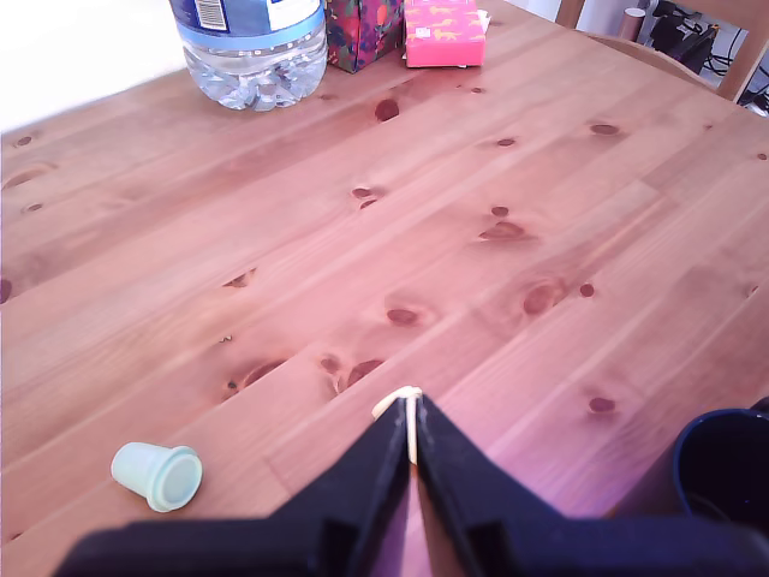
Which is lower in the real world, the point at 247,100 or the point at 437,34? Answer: the point at 247,100
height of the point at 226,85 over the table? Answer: approx. 3.2 cm
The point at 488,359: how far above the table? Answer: approx. 0.0 cm
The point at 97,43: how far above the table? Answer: approx. 5.6 cm
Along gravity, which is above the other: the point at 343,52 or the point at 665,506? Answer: the point at 665,506
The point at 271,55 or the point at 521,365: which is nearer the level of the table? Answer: the point at 521,365
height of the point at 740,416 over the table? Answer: approx. 9.4 cm
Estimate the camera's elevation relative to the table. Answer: approx. 33.5 cm
